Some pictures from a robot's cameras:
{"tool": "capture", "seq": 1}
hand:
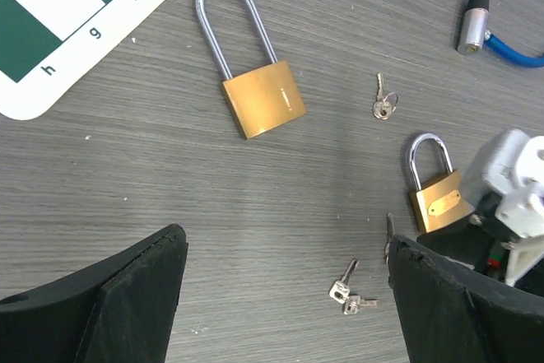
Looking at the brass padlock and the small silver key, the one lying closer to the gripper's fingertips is the small silver key.
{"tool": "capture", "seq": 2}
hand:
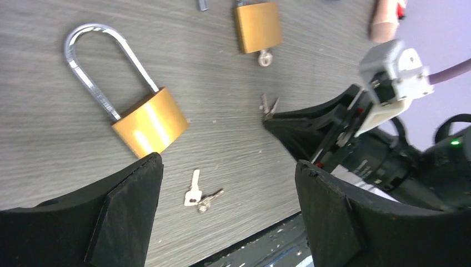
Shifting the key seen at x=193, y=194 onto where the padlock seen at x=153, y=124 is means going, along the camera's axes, 2.5 centimetres to the left, 7.6 centimetres up and 6.1 centimetres back.
